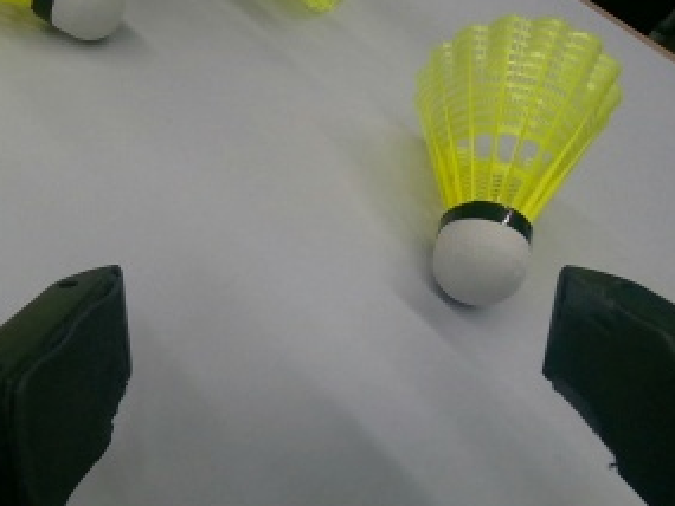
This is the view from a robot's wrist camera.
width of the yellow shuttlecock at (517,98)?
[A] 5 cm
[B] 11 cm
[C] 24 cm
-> A
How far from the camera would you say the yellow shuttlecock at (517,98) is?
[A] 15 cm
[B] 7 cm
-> A
